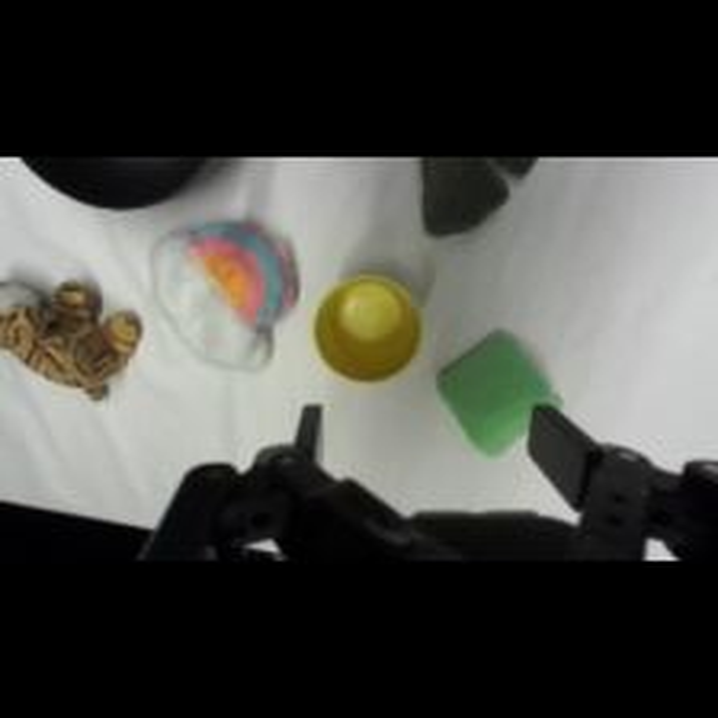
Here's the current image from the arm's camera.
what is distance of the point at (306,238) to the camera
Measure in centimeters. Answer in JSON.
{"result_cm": 33.8}

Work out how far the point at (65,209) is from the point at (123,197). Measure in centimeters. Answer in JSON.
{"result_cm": 9.7}

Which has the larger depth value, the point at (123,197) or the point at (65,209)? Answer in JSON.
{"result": "point at (65,209)"}

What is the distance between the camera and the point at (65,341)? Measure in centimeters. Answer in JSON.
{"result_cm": 30.6}

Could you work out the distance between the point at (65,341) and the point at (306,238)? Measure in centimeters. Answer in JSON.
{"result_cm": 20.9}

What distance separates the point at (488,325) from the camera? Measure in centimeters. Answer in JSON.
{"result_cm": 34.9}

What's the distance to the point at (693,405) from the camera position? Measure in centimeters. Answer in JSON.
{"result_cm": 36.0}

